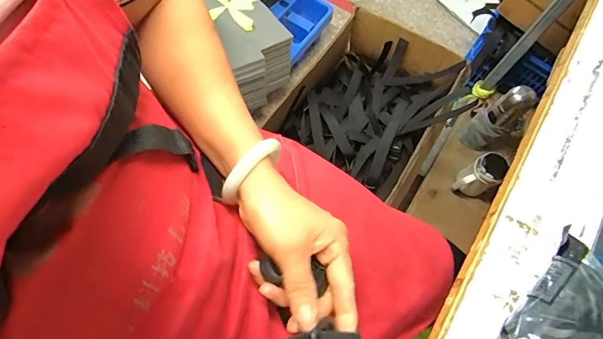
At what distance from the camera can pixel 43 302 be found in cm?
18.3

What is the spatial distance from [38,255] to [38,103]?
0.257 ft

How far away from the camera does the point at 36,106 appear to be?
0.499 feet

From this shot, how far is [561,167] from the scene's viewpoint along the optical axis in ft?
1.273

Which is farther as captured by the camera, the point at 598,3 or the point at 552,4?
the point at 552,4

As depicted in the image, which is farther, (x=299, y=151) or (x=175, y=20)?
(x=299, y=151)

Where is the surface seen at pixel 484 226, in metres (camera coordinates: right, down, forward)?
(0.185, 0.058, 0.371)

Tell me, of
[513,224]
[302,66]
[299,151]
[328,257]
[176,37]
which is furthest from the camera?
[302,66]

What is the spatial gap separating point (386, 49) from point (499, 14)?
36.0cm

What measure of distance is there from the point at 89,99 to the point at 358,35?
2.912 feet

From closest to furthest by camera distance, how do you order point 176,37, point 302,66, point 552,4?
point 176,37 < point 552,4 < point 302,66

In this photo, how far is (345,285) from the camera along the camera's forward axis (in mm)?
285

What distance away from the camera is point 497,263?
1.145 feet

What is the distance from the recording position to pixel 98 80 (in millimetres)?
182

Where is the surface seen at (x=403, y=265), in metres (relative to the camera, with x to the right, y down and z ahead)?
(0.112, 0.105, 0.402)

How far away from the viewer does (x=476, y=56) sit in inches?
43.63

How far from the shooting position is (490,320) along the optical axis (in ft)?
1.084

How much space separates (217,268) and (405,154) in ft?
2.162

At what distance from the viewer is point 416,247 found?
1.351 ft

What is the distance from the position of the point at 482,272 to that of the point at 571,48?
32.1cm

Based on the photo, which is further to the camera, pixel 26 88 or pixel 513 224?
pixel 513 224

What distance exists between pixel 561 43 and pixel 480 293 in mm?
869

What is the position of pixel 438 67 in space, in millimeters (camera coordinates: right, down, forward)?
(330, -246, 885)
